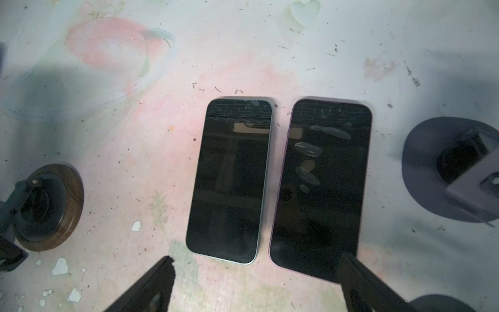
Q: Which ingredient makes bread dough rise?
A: Yeast
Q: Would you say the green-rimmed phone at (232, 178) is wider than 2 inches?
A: Yes
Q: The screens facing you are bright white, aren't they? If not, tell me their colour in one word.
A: Black
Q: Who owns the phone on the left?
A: I can't tell who owns it from what I see.
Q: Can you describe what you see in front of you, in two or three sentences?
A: Two phones lie side by side on a pale, worn surface with pinkish and greenish stains. Round bases that look like suction cups sit at the left and right, and two dark gripper fingers reach in from the bottom edge.
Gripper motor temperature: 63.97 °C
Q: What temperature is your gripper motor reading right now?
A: 63.97 °C
